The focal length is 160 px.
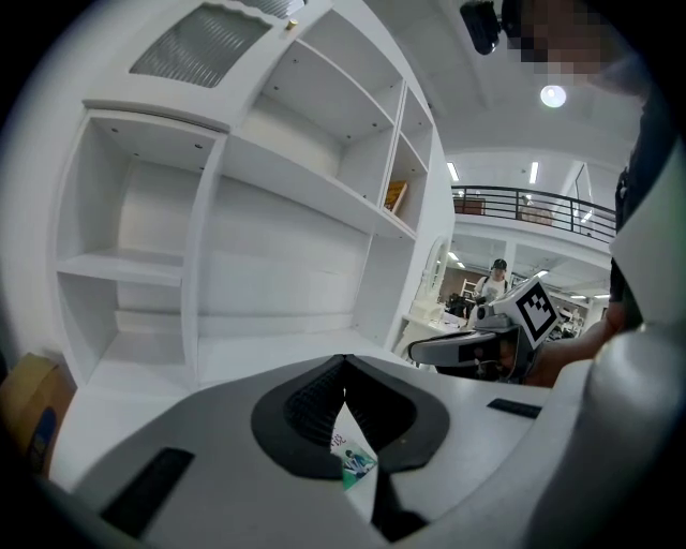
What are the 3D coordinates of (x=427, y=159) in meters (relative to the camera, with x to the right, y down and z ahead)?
(0.396, -0.546, 0.608)

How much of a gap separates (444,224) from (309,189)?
181.2 centimetres

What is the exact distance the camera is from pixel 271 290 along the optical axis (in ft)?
1.805

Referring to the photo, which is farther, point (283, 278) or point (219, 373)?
point (283, 278)

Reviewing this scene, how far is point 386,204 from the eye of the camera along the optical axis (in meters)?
0.666

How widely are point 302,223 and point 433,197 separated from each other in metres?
1.285

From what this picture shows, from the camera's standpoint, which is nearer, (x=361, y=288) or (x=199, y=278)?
(x=199, y=278)

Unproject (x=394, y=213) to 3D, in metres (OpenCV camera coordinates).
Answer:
(0.225, -0.266, 0.647)

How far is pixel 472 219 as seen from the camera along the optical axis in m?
3.108

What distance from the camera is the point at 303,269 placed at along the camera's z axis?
2.028 ft

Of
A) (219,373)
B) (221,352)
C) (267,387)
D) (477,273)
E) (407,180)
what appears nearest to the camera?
(267,387)

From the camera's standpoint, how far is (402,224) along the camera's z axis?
55.0 centimetres

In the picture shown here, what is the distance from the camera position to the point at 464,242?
3.760 metres

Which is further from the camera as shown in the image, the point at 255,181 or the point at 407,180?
the point at 407,180

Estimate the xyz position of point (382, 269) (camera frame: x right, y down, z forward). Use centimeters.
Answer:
(19.1, -3.1, 76.2)

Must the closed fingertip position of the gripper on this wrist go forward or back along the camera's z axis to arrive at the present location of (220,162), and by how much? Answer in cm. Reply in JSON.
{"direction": "forward", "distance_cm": 11.7}

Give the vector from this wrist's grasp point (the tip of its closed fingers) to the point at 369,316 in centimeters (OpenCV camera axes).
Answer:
(12.6, 14.9, 67.5)

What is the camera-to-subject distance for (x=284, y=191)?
444mm

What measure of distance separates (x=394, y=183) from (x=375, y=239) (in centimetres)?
28.9

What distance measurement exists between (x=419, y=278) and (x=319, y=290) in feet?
3.628

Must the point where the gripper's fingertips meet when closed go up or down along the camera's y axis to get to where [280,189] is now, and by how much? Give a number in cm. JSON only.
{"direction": "up", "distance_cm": 31.3}

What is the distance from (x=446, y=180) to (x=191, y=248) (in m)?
2.128

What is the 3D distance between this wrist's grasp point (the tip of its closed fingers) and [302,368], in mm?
38

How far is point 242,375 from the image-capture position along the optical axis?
13.21 inches

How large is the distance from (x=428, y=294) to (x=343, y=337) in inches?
48.25

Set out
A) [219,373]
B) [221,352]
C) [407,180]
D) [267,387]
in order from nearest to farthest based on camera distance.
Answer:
[267,387] → [219,373] → [221,352] → [407,180]

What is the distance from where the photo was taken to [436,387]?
0.056 meters
